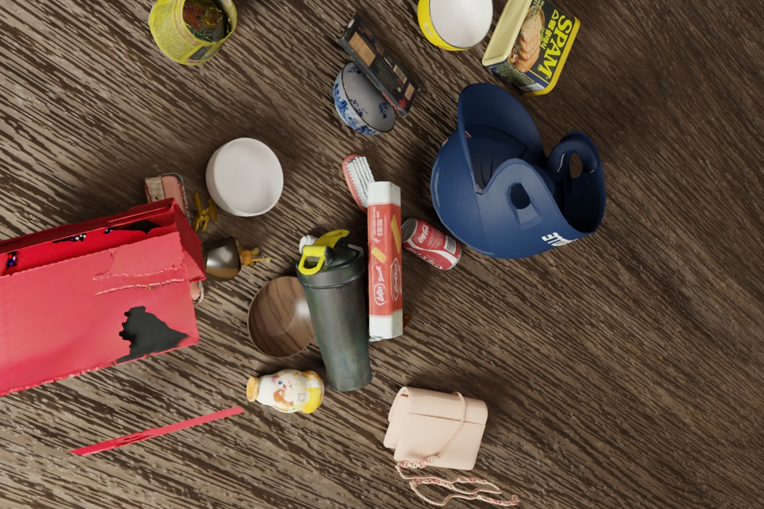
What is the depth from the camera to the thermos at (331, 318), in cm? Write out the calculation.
Opposite edges: (330, 231), (339, 391)
Actual size across the line of sight ≈ 22.9 cm
Size in pixels = sqrt((339 - 330)^2 + (391 - 231)^2) = 160 px
Focal length ≈ 670 px
Depth = focal length * actual size / size in pixels = 670 * 22.9 / 160 = 95.9 cm
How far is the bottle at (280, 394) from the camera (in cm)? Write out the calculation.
Opposite edges: (246, 389), (324, 393)
Actual size across the line of sight ≈ 11.4 cm
Size in pixels = sqrt((324 - 246)^2 + (393 - 389)^2) = 78 px
Depth = focal length * actual size / size in pixels = 670 * 11.4 / 78 = 97.9 cm
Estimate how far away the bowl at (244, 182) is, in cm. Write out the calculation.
Opposite edges: (244, 137), (244, 217)
Actual size across the line of sight ≈ 10.8 cm
Size in pixels = 217 - 137 = 80 px
Depth = focal length * actual size / size in pixels = 670 * 10.8 / 80 = 90.5 cm
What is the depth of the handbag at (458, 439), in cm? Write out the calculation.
Opposite edges: (399, 390), (518, 502)
Actual size across the line of sight ≈ 25.6 cm
Size in pixels = sqrt((518 - 399)^2 + (502 - 390)^2) = 163 px
Depth = focal length * actual size / size in pixels = 670 * 25.6 / 163 = 105.2 cm
